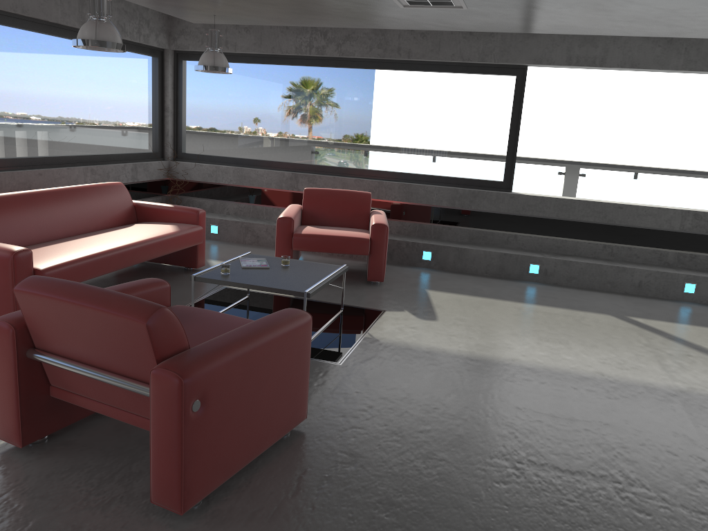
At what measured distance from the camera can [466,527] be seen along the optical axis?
2.64m

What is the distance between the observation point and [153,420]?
248 centimetres

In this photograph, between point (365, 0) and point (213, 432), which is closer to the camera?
point (213, 432)

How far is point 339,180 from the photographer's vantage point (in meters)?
7.99

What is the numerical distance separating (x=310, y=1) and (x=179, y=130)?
4027 millimetres

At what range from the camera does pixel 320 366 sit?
4252 mm

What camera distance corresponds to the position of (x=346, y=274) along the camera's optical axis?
6.88 meters

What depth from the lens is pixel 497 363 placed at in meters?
4.55

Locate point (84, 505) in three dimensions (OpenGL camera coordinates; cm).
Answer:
(-114, -102, -261)

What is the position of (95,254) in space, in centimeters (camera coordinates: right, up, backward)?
(-204, 9, -484)

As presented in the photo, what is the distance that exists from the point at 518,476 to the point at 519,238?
4817mm

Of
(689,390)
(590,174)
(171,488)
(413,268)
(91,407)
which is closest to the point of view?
(171,488)

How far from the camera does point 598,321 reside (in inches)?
228

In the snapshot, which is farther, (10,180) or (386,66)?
(386,66)

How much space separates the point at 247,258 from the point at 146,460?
2.64 m

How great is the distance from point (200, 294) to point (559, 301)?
364cm

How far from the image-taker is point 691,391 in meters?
4.28

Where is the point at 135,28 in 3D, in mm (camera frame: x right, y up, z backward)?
(-2692, 2913, -7544)

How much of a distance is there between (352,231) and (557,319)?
229 cm

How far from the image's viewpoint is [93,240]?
529 centimetres

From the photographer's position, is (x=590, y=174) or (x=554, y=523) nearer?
(x=554, y=523)

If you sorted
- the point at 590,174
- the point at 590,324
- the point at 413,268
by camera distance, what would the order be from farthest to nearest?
the point at 590,174 → the point at 413,268 → the point at 590,324

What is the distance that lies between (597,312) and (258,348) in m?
4.31
